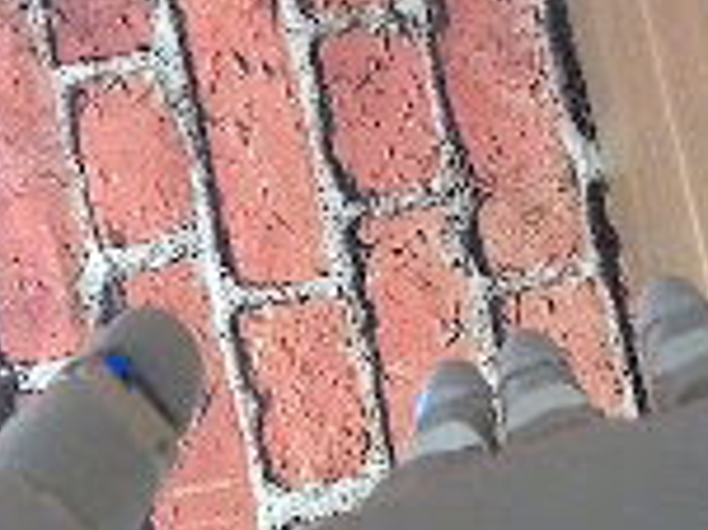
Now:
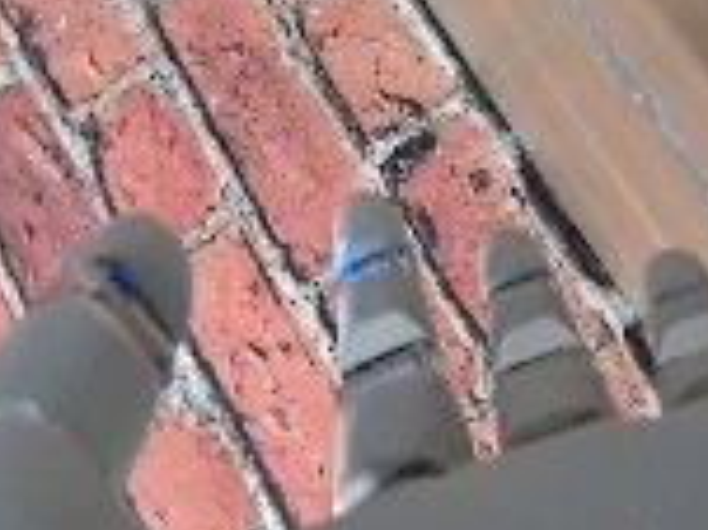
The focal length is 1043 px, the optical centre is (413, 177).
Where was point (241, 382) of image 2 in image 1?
[216, 92]
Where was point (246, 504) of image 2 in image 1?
[184, 198]
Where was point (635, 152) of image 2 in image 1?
[688, 21]
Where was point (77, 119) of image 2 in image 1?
out of view
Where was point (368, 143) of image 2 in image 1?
out of view
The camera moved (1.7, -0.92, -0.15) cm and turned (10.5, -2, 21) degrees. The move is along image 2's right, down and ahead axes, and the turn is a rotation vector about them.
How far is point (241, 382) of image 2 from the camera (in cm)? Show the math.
Same point in image 1: (216, 92)
Lens distortion: small, but non-square pixels can throw off triangulation
Estimated depth ~ 57.0 cm
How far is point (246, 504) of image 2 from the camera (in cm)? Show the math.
Same point in image 1: (184, 198)
Lens distortion: small, but non-square pixels can throw off triangulation
Estimated depth ~ 55.9 cm
